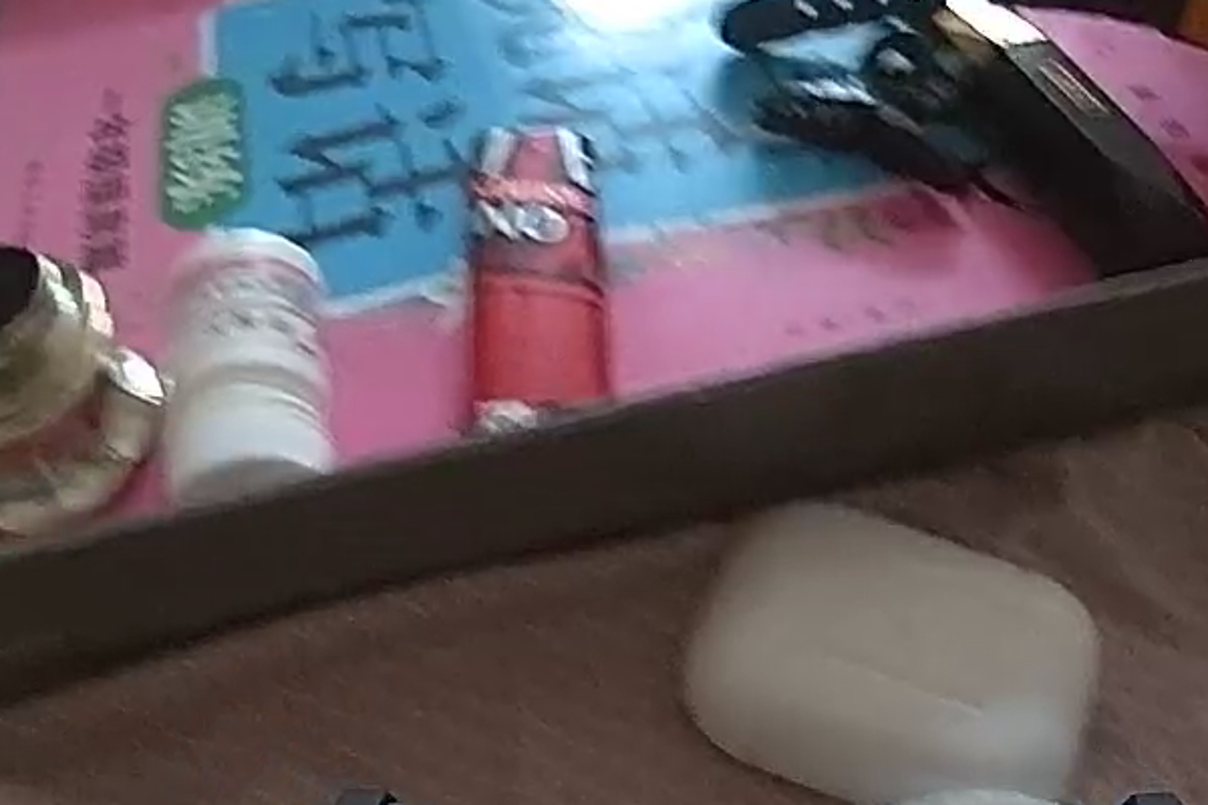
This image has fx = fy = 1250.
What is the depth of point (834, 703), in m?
0.170
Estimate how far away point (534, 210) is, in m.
0.207
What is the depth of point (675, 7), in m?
0.264
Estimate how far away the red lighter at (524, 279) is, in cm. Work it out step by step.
True size ≈ 2.2 cm
Endpoints: (471, 280), (604, 278)
Apparent size = sqrt((604 - 471)^2 + (280 - 278)^2) = 133 px
Depth = focal length * true size / apparent size = 1250 * 2.2 / 133 = 20.7 cm
